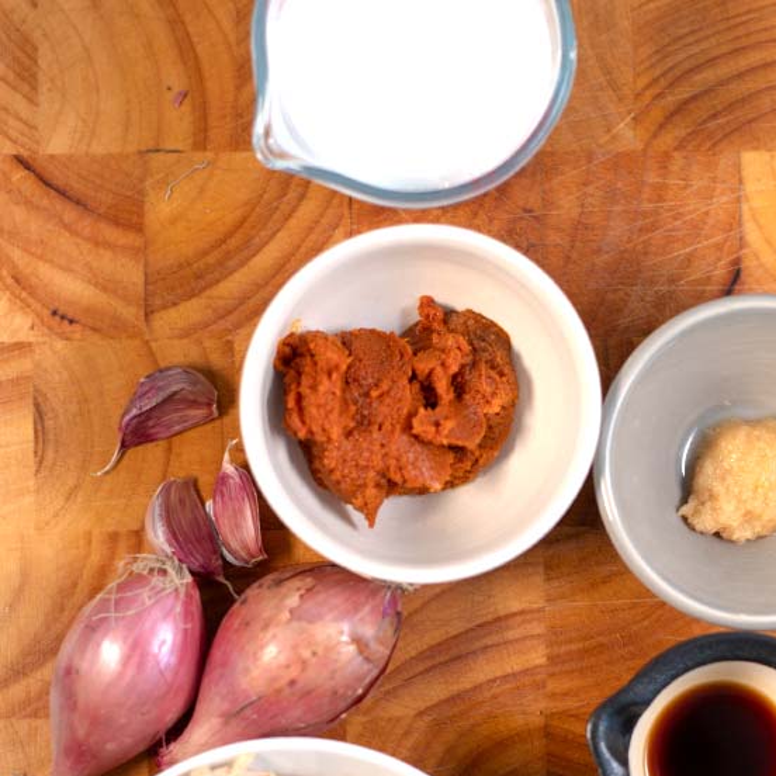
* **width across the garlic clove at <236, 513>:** 14 mm
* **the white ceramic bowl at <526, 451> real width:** 96 mm
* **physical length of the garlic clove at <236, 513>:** 34 mm
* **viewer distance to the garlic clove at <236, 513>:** 524 mm
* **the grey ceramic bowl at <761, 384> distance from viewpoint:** 530 mm
